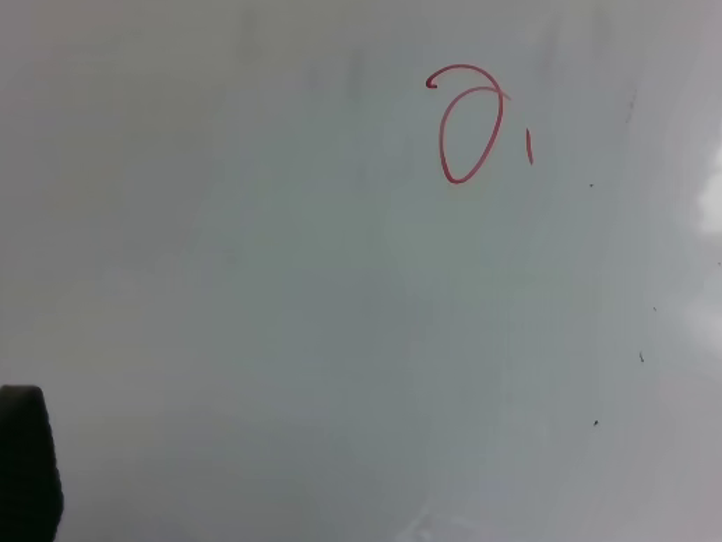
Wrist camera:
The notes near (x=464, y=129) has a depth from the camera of 45.5 centimeters.
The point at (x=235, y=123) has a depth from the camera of 48.5 centimeters.
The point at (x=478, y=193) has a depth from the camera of 42.9 centimeters.
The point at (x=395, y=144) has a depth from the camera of 45.7 centimeters.
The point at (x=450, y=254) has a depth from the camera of 41.0 centimeters.
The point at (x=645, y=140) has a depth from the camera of 43.1 centimeters.
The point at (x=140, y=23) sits 55.1 centimeters from the camera.
